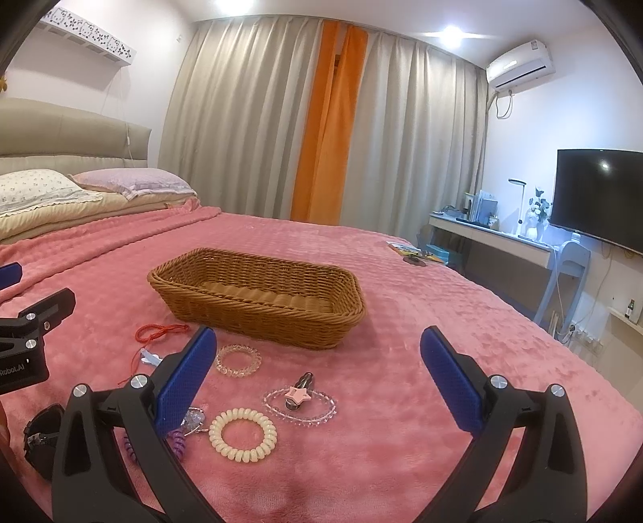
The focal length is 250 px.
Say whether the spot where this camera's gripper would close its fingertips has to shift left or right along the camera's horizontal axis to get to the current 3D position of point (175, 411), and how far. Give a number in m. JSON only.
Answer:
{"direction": "left", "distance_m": 0.048}

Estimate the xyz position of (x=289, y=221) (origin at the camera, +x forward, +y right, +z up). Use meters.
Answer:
(1.425, -0.179, 0.230)

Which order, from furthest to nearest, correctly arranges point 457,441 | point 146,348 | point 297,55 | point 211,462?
point 297,55 → point 146,348 → point 457,441 → point 211,462

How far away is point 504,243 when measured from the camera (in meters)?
1.129

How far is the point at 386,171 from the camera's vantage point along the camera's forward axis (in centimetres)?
205.4

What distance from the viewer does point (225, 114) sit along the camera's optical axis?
180.8cm

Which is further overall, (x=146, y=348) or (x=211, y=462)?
(x=146, y=348)

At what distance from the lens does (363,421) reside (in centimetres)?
18.8

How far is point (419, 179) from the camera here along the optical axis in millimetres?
2059

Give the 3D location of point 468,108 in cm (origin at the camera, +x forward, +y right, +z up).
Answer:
(186.6, 153.8, 159.3)

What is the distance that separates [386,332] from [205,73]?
263.3cm

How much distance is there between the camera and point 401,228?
2151 mm

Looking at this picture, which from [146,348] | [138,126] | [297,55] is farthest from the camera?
[297,55]

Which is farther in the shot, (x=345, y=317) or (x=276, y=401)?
(x=345, y=317)

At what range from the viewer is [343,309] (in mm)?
346

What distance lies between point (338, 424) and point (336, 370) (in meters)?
0.081

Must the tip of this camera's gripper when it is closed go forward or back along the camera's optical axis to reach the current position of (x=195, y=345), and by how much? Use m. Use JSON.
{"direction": "back", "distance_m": 0.046}

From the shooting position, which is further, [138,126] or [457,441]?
[138,126]

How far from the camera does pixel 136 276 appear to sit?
1.279 feet

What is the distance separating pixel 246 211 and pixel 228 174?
0.383 metres

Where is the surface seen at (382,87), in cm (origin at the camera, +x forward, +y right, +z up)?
(181.7, 57.0, 160.1)

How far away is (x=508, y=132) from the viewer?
1.558 m

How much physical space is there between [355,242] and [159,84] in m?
2.253

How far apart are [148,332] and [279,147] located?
6.482 ft

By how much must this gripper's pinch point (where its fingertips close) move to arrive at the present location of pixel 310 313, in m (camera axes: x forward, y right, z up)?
(0.132, -0.012, -0.019)

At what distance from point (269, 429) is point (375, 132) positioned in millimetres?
2252

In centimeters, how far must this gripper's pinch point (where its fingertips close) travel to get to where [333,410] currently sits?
12.3
